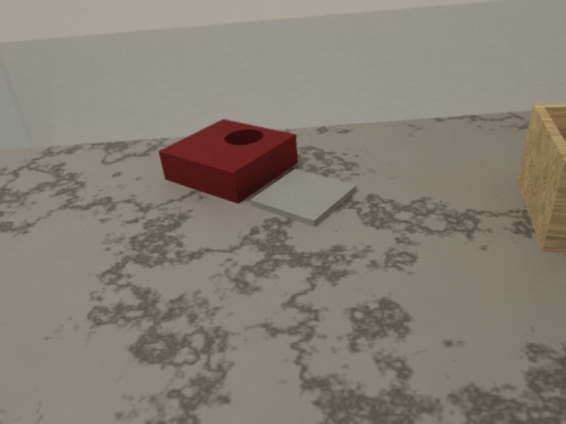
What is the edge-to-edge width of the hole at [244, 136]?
0.038m
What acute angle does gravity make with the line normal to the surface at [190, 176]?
90°
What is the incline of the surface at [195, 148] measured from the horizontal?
0°
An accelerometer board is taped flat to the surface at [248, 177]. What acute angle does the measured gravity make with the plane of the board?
0°
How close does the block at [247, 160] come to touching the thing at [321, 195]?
0.011m
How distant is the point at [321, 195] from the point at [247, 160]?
0.071m
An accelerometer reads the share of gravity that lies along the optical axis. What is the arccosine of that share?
58°
